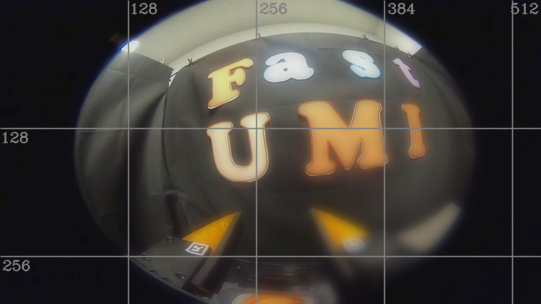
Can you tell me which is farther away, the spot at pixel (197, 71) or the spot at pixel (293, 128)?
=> spot at pixel (197, 71)
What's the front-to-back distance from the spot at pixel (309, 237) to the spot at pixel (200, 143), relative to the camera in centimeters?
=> 14.2
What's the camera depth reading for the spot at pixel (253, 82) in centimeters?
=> 60.7
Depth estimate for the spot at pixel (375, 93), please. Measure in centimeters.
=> 46.4
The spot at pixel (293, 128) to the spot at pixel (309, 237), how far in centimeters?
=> 56.2
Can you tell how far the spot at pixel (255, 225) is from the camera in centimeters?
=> 59.7
